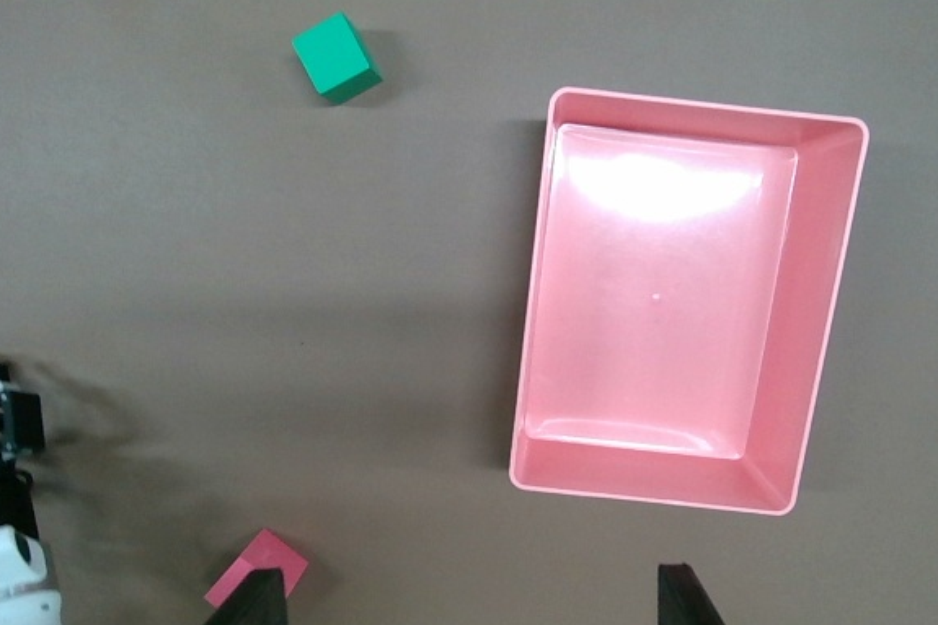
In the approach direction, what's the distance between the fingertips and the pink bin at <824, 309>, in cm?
34.8 centimeters.
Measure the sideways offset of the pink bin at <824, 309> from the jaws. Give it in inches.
Right 10.4 inches.
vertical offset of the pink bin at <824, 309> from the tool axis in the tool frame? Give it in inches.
Up 1.9 inches.
